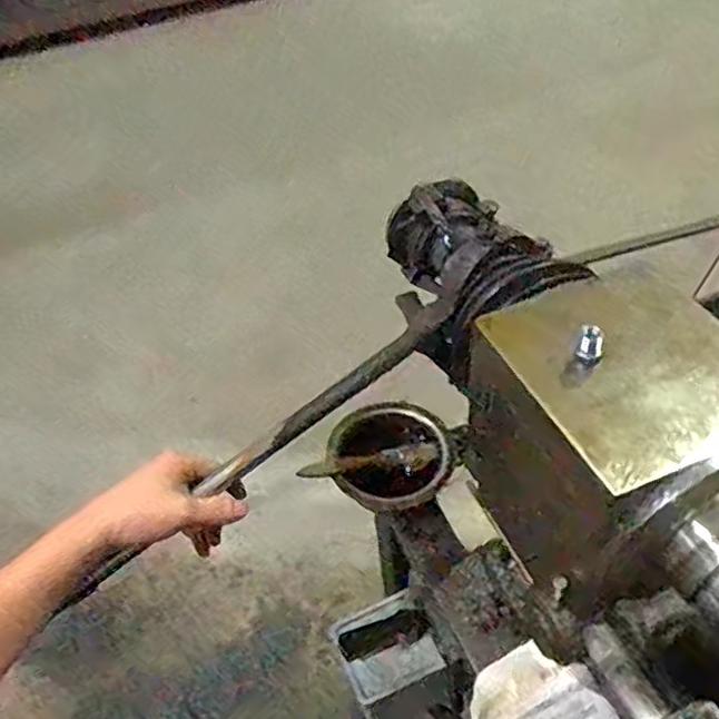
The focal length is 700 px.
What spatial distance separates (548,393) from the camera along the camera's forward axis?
1.526 feet

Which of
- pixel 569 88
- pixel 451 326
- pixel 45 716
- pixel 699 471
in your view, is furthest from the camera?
pixel 45 716

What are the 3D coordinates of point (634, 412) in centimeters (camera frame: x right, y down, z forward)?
(17.8, 3.4, 45.3)

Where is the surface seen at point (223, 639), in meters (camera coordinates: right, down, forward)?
(-0.288, 0.591, 1.478)

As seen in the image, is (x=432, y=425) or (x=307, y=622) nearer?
(x=432, y=425)

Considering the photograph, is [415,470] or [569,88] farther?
[569,88]

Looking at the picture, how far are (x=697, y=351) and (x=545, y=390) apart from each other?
116 millimetres

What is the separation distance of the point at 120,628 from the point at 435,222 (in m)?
1.169

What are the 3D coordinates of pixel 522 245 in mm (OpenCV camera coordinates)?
(154, -108, 663)

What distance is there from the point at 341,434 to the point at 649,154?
1.231 metres

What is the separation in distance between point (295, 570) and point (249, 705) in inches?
10.88

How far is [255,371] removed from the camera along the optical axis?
0.718 m

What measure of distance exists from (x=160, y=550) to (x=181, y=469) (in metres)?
1.088

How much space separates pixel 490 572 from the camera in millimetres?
696

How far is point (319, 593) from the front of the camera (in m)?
1.494

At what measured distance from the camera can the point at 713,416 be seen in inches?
17.58

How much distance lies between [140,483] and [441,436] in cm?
34.4

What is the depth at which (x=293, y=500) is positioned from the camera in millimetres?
1513

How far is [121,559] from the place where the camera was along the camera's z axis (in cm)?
52.2

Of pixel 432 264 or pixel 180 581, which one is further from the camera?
pixel 180 581

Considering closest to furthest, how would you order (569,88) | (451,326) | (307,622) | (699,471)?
1. (699,471)
2. (451,326)
3. (569,88)
4. (307,622)

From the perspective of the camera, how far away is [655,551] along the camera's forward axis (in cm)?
45.2

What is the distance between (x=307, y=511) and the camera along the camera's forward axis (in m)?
1.515
